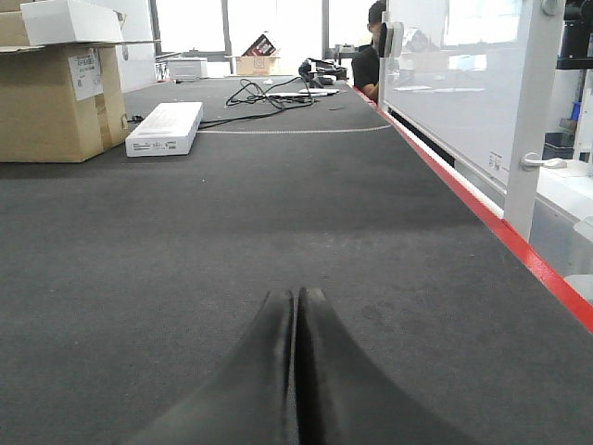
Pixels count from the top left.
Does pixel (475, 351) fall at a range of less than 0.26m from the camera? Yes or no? No
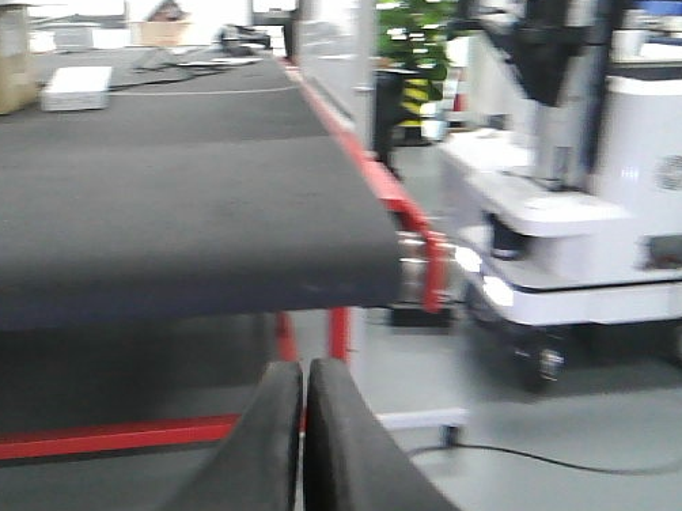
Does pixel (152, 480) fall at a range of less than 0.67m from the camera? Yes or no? No
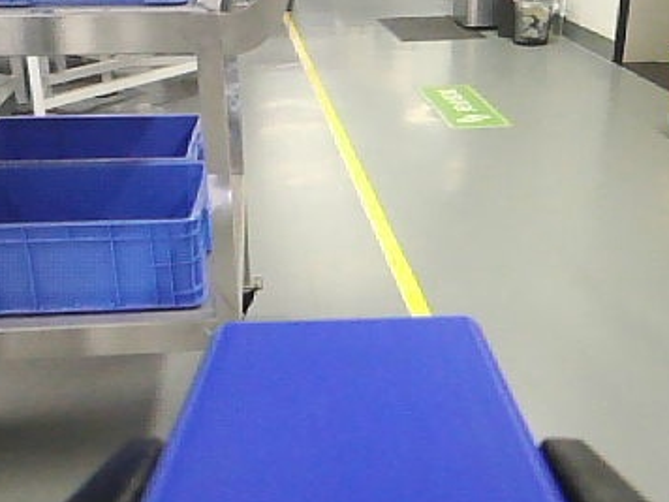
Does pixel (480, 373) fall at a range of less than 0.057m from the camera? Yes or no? No
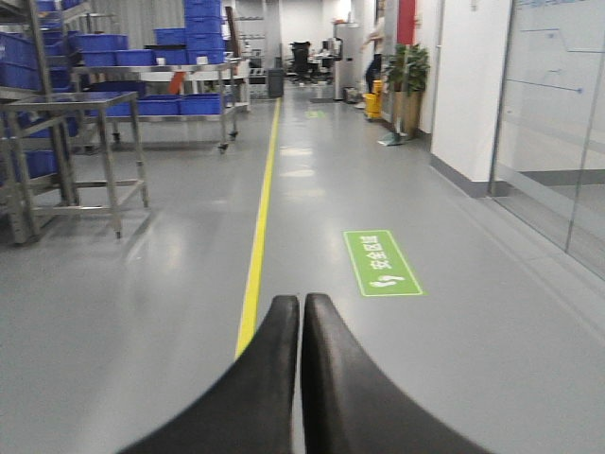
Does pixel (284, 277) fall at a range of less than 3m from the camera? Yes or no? Yes
